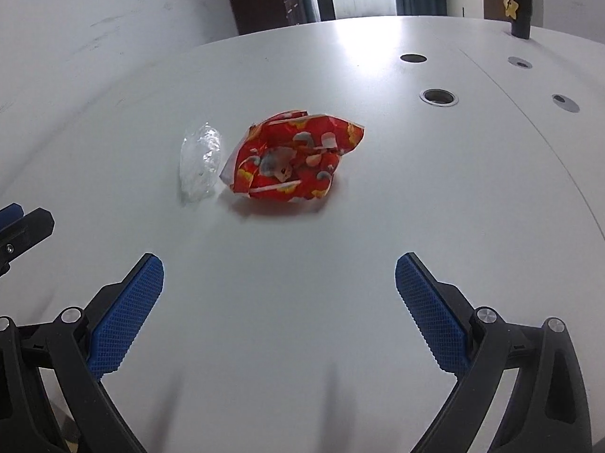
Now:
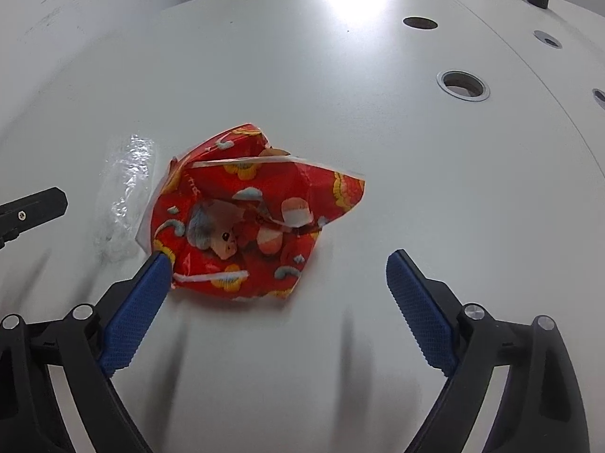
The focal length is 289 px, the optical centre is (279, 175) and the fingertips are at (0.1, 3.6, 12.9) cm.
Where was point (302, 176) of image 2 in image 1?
[331, 122]
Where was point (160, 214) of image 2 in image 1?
[244, 153]
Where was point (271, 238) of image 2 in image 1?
[315, 157]
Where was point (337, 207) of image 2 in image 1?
[350, 142]
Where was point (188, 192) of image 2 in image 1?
[264, 141]
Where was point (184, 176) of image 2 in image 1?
[263, 129]
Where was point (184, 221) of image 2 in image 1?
[260, 156]
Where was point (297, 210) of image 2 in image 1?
[330, 138]
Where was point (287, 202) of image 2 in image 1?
[324, 135]
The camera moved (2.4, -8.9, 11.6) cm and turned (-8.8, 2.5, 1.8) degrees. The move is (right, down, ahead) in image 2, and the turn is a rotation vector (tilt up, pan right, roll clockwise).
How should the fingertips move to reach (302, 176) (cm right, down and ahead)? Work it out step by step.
Match in image 1: (331, 122)
Lens distortion: small
With the camera's turn undone = (331, 122) rotated by (8.8, -2.5, -1.8) degrees = (317, 73)
Shift in y = 73 - 176 = -103 px
Pixels from centre = 73 - 175 = -102 px
Depth = (focal length · move down - pixels from centre · move ahead) / shift = (289 · (-8.9) - (-102) · 11.6) / (-103) = (-2572.1 - (-1183.2)) / (-103) = -1388.9 / (-103) = 13.5 cm
Right of the camera = (x - centre x) · depth / focal length = (302 - 279) · 13.5 / 289 = 1.1 cm
Down from the camera = (y - centre y) · depth / focal length = (176 - 175) · 13.5 / 289 = 0.0 cm
From the fingertips = (right, down, depth) - fingertips = (1.1, 0.0, 13.5) - (0.1, 3.6, 12.9) = (1.0, -3.6, 0.6) cm
If I closed now, would that point be between the fingertips? no
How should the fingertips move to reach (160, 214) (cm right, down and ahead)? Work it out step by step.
Match in image 1: (244, 153)
Lens distortion: small
With the camera's turn undone = (244, 153) rotated by (8.8, -2.5, -1.8) degrees = (229, 109)
Shift in y = 109 - 214 = -105 px
Pixels from centre = 109 - 175 = -66 px
Depth = (focal length · move down - pixels from centre · move ahead) / shift = (289 · (-8.9) - (-66) · 11.6) / (-105) = (-2572.1 - (-765.6)) / (-105) = -1806.5 / (-105) = 17.2 cm
Right of the camera ≈ -7.6 cm
Down from the camera ≈ 2.5 cm
From the fingertips = (right, down, depth) - fingertips = (-7.6, 2.5, 17.2) - (0.1, 3.6, 12.9) = (-7.7, -1.1, 4.3) cm
If I closed now, would that point be between the fingertips? no
